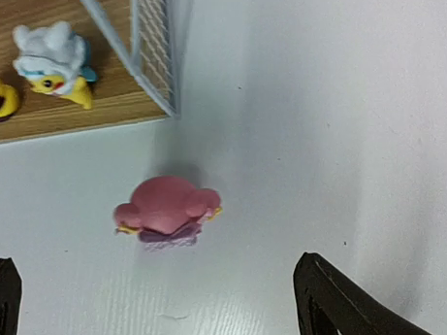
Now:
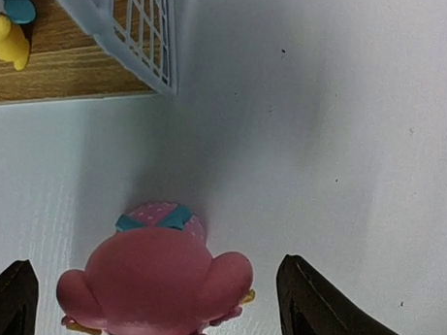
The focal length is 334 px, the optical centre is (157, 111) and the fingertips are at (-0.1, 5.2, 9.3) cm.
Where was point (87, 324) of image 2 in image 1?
[131, 224]
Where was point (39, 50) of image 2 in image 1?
[98, 97]
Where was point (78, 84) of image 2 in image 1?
[122, 115]
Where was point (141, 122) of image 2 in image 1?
[160, 135]
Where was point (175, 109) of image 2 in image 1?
[179, 126]
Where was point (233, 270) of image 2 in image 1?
[209, 191]
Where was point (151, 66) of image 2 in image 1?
[164, 101]
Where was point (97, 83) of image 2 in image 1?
[134, 113]
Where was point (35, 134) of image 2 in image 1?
[96, 148]
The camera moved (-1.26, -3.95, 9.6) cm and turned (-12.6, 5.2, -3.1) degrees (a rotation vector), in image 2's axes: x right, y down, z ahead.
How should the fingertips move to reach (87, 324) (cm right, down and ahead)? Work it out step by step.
Same point in image 1: (131, 224)
Lens distortion: too large to triangulate
Depth by eye ≈ 7.8 cm
Right of the camera ≈ -1.9 cm
Down from the camera ≈ 5.9 cm
From the fingertips = (right, down, depth) − fingertips = (-1.9, 5.9, 7.8) − (-0.1, 5.2, 9.3) = (-1.8, 0.7, -1.5) cm
Between the fingers? yes
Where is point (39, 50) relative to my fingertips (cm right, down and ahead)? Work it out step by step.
Same point in image 1: (98, 97)
Lens distortion: too large to triangulate
Depth by eye ≈ 13.5 cm
Right of the camera ≈ -5.1 cm
Down from the camera ≈ -2.6 cm
From the fingertips = (right, down, depth) − fingertips = (-5.1, -2.6, 13.5) − (-0.1, 5.2, 9.3) = (-5.0, -7.8, 4.2) cm
Between the fingers? no
